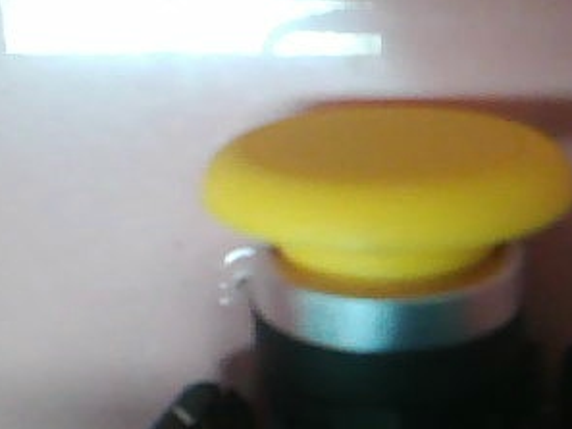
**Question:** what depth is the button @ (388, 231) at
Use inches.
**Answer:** 3.6 in

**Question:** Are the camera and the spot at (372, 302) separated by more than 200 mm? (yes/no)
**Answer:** no

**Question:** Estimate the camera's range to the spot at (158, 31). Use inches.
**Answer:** 4.8 in

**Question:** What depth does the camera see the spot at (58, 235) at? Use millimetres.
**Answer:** 131 mm

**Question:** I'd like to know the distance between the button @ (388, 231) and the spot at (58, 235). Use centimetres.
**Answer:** 5.7 cm

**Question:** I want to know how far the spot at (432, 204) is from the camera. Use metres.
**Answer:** 0.091 m

